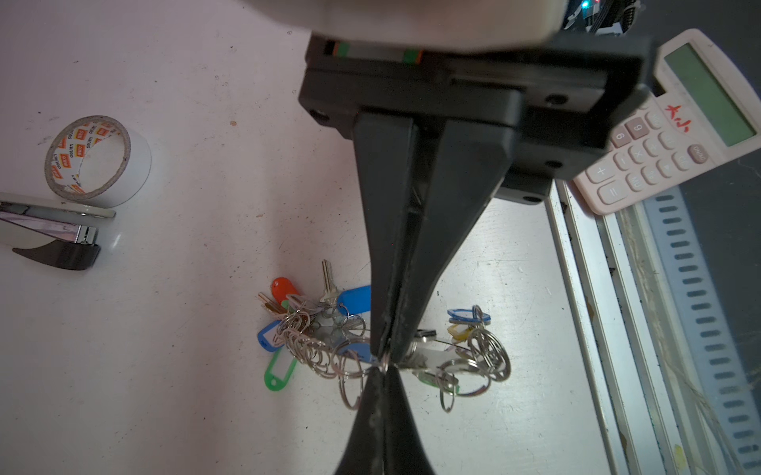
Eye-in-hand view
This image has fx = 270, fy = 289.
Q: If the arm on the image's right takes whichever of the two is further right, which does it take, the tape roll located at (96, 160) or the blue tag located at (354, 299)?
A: the blue tag
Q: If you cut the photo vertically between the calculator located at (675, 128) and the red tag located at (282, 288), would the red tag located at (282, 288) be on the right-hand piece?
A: no
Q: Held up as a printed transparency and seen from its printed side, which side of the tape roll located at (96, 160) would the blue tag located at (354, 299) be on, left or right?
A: right
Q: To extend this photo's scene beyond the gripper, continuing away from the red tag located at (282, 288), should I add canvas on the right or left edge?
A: right
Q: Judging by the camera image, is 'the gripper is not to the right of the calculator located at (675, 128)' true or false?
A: true
